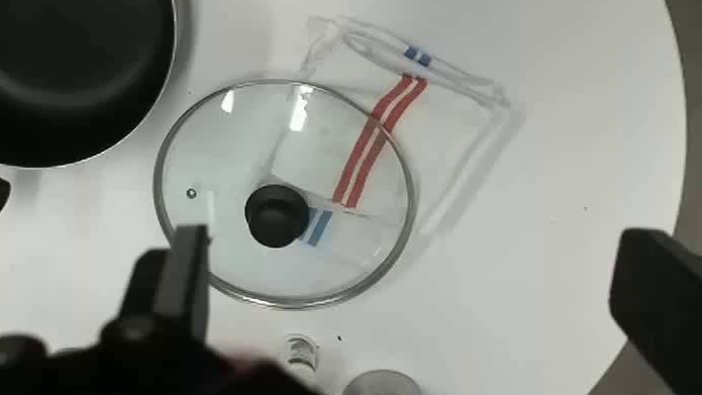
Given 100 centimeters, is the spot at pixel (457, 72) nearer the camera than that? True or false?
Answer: true
